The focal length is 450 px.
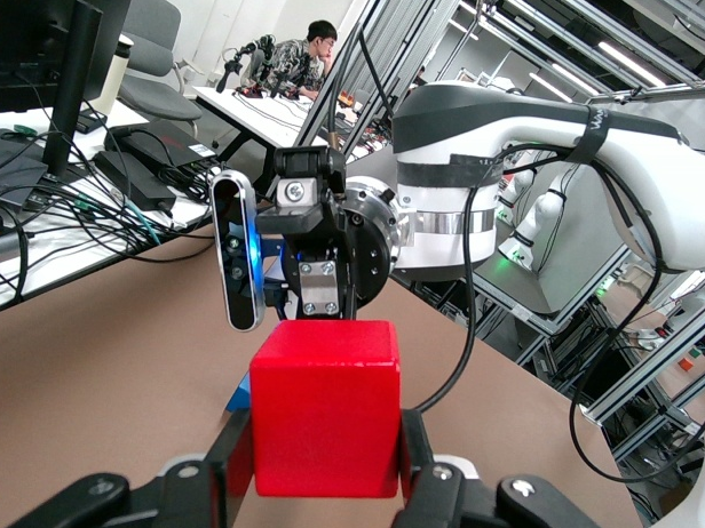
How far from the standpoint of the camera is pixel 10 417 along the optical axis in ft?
1.589

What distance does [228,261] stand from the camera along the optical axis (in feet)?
0.940

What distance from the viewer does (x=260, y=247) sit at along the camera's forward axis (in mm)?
297

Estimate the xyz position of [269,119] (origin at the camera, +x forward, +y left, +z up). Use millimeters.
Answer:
(2590, 485, 845)

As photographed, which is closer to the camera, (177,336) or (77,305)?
(77,305)

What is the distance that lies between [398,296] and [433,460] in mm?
1192

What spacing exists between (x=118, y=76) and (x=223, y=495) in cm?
149.6

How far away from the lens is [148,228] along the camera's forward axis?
2.860ft

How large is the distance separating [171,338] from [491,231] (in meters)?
0.536

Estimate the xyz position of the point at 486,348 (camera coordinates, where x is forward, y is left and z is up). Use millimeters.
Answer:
(1358, -413, -259)

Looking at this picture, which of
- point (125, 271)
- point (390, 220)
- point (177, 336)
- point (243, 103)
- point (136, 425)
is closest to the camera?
point (390, 220)

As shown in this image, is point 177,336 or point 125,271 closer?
point 177,336

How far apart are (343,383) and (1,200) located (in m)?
0.786

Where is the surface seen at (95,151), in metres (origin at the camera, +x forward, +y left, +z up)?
(1.055, 0.614, 0.269)

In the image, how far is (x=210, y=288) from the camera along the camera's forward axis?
0.859 metres

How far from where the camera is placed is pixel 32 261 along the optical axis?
0.660 meters

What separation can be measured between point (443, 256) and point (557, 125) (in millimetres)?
138

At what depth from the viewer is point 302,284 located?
1.090 feet

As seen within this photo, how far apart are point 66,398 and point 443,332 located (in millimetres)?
966

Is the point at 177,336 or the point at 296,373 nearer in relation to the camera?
the point at 296,373

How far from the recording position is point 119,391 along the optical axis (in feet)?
1.901

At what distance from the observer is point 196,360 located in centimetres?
69.5

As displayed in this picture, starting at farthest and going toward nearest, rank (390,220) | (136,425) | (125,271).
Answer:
(125,271) > (136,425) > (390,220)
